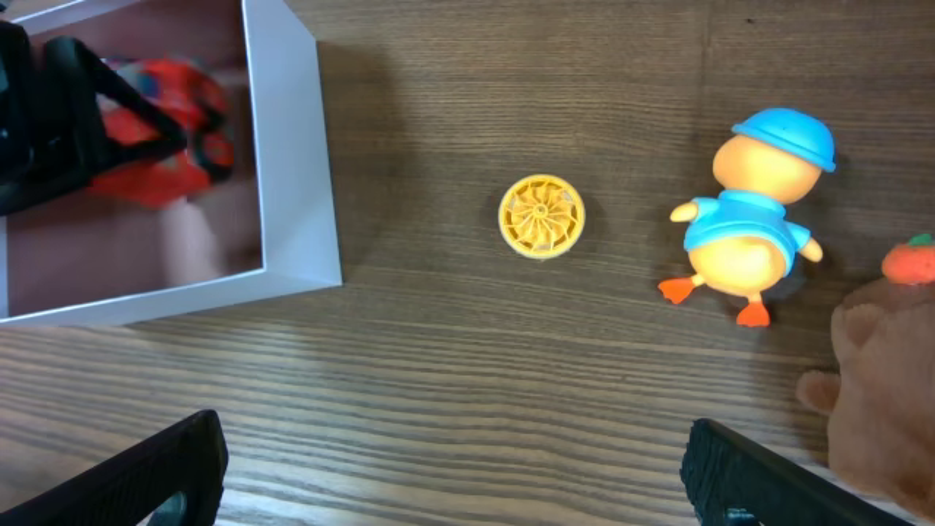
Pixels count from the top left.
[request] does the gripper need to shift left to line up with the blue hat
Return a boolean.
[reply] False
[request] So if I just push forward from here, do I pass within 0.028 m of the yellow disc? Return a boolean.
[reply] False
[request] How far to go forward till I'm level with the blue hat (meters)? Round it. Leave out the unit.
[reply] 0.18
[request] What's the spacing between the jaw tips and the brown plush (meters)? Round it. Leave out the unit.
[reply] 0.24
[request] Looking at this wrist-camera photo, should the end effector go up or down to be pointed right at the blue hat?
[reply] up
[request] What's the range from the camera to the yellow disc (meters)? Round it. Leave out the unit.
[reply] 0.28
